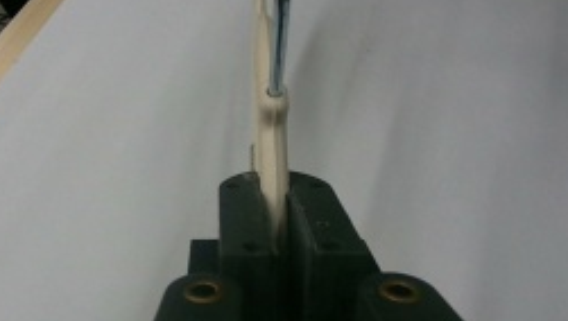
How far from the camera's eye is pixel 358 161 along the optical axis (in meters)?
0.292

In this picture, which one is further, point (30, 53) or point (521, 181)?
point (30, 53)

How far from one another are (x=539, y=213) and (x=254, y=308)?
8.55 inches

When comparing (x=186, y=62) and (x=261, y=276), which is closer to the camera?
(x=261, y=276)

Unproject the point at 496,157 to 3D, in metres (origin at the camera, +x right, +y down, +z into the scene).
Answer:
(0.113, -0.001, 0.276)

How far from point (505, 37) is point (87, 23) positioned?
1.173 feet

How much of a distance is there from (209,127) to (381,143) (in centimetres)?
11.6

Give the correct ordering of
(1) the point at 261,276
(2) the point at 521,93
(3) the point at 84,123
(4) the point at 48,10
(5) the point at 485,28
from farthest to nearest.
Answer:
(4) the point at 48,10
(3) the point at 84,123
(5) the point at 485,28
(2) the point at 521,93
(1) the point at 261,276

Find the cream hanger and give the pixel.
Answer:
[268,148]

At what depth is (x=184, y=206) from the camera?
0.977 feet

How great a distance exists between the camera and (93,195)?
0.320 meters

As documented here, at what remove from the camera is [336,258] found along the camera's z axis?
0.076 meters

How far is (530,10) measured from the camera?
0.339 metres

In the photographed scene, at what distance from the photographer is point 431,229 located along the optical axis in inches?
10.13

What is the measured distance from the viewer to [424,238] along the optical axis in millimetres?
255

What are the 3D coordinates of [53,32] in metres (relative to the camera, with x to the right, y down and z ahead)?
(-0.227, -0.126, 0.465)

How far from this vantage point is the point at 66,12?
48.3cm

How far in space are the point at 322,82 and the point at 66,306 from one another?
0.216 m
